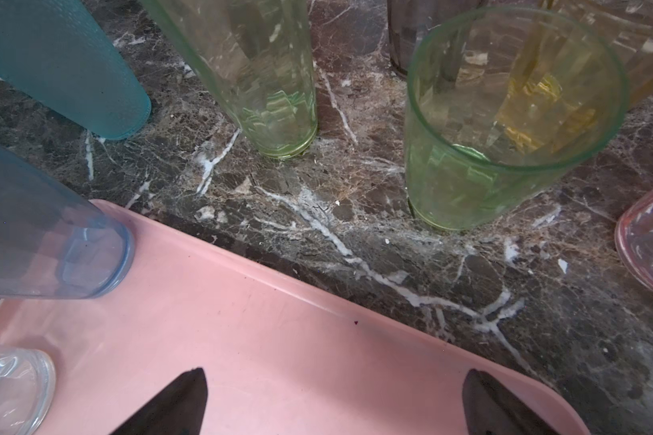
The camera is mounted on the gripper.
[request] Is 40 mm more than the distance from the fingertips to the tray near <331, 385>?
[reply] No
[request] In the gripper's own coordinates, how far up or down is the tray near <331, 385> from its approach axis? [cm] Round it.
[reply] Down 6 cm
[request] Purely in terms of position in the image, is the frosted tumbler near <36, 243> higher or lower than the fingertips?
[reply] Higher
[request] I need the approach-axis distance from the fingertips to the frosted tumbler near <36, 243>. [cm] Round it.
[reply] 7 cm
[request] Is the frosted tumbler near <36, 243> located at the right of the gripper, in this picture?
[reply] No
